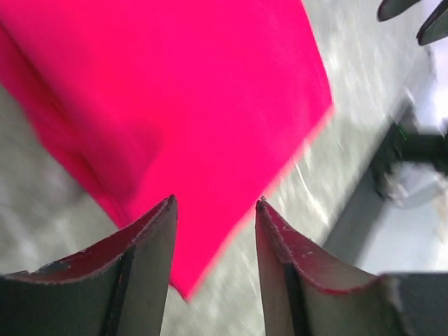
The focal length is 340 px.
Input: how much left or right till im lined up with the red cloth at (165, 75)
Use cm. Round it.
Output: left by 3 centimeters
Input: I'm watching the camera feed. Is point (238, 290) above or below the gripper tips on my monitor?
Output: below
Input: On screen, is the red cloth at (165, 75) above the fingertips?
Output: yes
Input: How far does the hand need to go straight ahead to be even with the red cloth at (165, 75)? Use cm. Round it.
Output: approx. 8 centimeters
